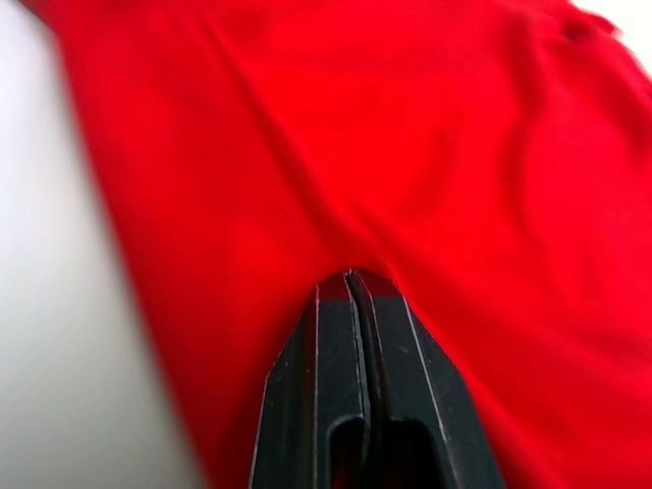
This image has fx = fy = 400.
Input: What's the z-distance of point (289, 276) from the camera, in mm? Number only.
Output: 92
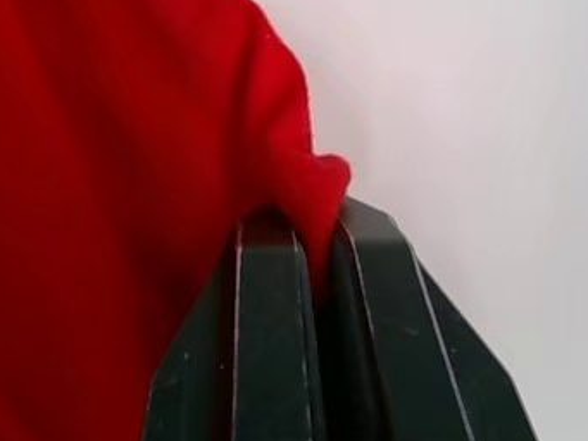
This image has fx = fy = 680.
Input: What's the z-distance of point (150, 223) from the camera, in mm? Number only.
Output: 98
